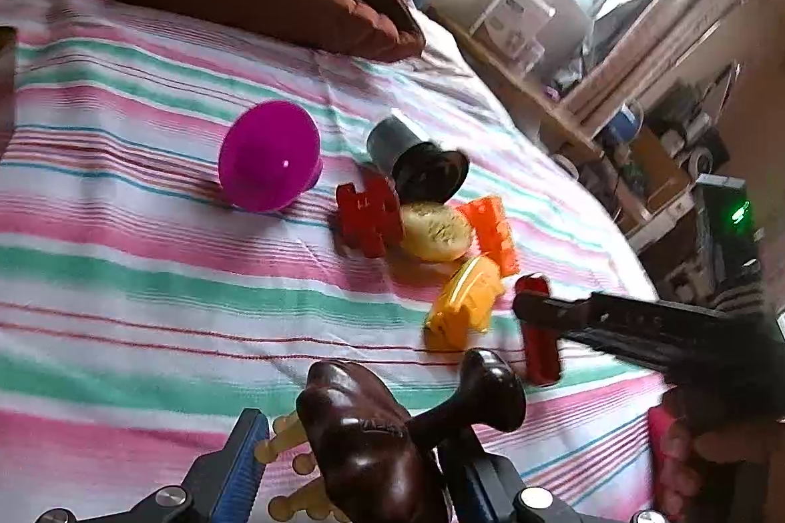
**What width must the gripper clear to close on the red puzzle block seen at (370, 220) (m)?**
Approximately 0.032 m

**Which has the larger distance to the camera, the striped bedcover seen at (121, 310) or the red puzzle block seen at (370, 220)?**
The red puzzle block

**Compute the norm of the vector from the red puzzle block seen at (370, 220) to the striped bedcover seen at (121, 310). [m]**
Approximately 0.130 m

